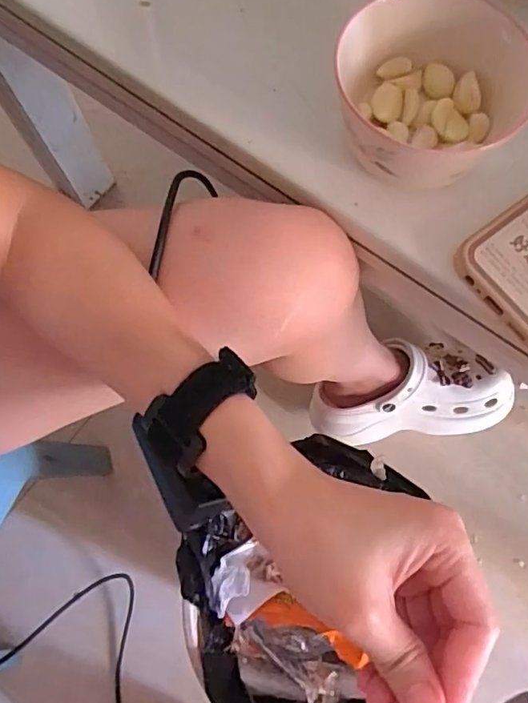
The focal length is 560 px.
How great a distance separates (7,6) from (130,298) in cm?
28.5

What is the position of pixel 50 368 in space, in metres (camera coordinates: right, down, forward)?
(-0.138, 0.010, 0.366)

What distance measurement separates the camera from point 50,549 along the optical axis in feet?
2.457

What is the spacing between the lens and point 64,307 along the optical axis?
29.2 centimetres

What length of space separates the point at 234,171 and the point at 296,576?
0.269 metres

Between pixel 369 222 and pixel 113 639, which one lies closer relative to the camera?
pixel 369 222

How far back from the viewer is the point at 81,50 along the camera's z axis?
38.7 cm

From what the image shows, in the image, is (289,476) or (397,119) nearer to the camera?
(289,476)

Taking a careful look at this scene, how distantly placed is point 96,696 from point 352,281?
0.637m

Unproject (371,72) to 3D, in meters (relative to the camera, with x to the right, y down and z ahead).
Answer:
(0.069, -0.179, 0.346)

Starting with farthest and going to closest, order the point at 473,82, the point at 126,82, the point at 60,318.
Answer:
the point at 126,82 → the point at 473,82 → the point at 60,318

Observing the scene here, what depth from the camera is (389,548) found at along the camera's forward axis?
0.224 m

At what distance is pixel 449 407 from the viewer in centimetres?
69.1

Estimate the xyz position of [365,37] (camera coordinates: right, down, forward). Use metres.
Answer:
(0.062, -0.191, 0.327)

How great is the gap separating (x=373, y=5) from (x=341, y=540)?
29.1 centimetres

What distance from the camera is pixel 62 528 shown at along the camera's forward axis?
755 mm

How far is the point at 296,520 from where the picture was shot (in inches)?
9.09

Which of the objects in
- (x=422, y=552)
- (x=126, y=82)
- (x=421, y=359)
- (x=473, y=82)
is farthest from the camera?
(x=421, y=359)

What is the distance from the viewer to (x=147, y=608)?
721 mm

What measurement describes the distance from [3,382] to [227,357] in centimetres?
19.6

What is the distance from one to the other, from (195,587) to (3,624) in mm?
391

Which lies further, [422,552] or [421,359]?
[421,359]

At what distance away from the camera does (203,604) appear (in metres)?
0.486
